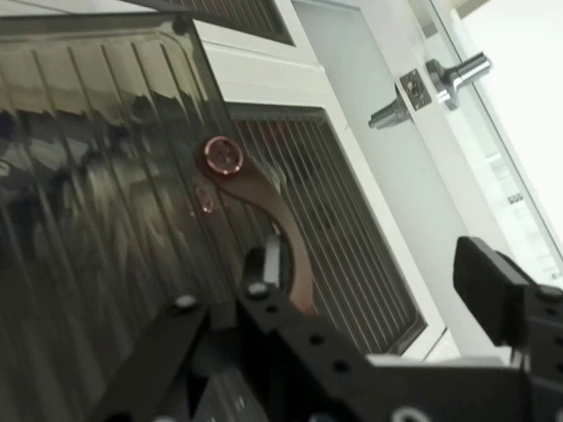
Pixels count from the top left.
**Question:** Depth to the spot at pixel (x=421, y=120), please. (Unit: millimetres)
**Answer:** 649 mm

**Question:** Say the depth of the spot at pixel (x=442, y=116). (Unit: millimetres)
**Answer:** 636 mm

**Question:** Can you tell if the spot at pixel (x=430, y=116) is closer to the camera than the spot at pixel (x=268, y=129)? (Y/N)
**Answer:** N

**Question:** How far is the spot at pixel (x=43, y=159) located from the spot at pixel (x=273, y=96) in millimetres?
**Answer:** 188 mm

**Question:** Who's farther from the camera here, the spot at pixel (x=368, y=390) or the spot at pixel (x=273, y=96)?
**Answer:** The spot at pixel (x=273, y=96)

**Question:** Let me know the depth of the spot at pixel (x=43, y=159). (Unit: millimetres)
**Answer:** 202 mm

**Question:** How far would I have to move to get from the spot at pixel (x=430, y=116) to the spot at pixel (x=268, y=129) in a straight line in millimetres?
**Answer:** 398 mm

